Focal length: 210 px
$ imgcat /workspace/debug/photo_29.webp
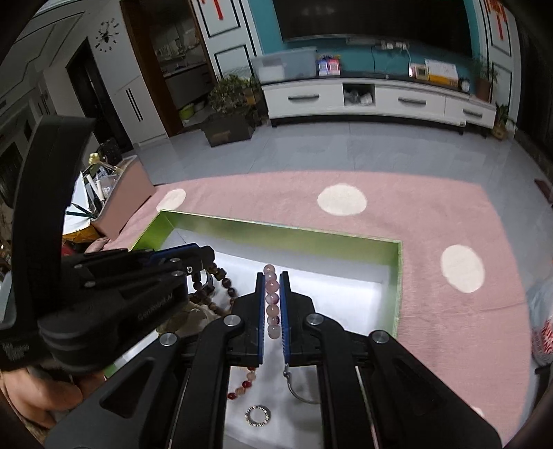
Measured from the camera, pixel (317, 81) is 1.2 m away.
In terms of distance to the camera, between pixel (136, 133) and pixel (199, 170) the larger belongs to pixel (136, 133).
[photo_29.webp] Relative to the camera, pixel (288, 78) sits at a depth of 1.3 m.
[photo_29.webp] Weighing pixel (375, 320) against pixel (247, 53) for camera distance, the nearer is pixel (375, 320).
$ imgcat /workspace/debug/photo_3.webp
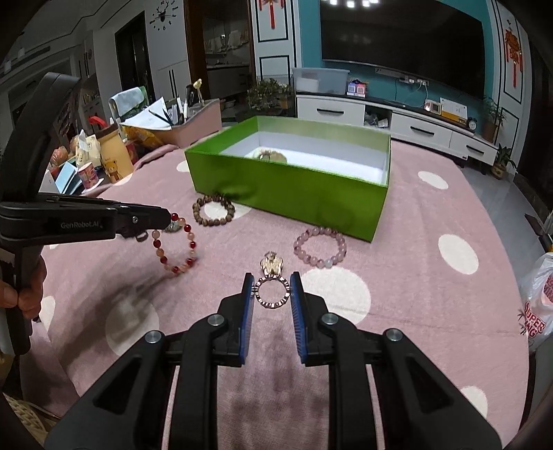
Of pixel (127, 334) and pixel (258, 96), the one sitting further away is pixel (258, 96).
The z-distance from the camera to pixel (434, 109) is 1.3 m.
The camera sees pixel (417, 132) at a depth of 1.4 m.
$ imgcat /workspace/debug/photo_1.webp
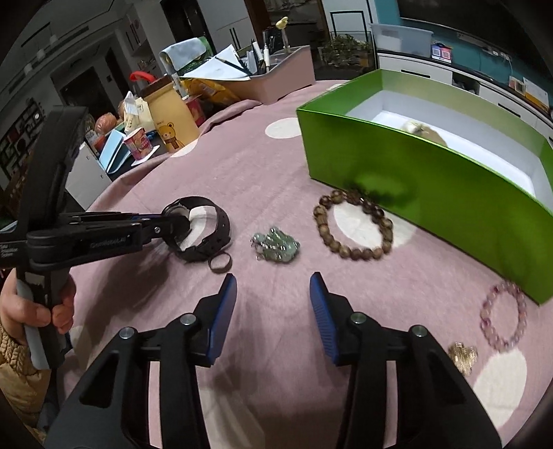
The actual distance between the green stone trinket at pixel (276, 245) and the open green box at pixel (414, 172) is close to 0.1 m.
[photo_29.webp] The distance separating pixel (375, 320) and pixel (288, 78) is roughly 1.6 m.
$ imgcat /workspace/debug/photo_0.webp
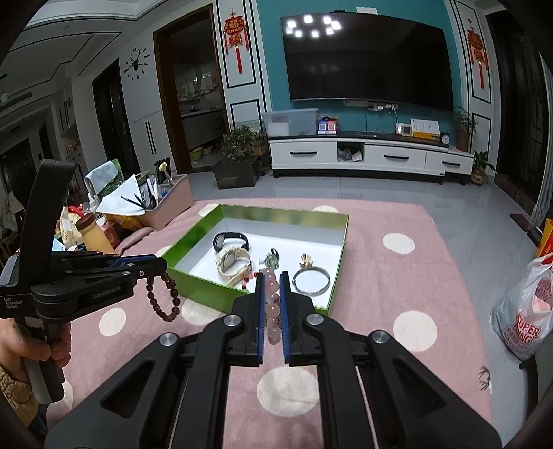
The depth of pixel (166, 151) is 2.5 m.
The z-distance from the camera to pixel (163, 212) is 0.6 m.
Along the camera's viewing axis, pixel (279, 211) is 0.4 m out.
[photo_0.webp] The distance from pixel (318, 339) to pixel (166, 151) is 3.0 m.
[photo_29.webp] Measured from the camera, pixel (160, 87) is 1.9 m away.
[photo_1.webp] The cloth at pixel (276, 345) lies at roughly 0.1 m from the camera.
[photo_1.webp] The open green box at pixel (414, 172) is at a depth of 0.1 m.
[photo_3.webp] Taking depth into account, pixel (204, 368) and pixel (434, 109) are 2.3 m apart.
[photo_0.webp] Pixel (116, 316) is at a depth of 0.3 m.
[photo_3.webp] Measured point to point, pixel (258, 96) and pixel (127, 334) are 2.1 m apart.
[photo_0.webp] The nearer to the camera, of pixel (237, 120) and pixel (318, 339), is pixel (318, 339).
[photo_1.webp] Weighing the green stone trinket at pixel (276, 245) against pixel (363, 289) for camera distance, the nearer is pixel (363, 289).
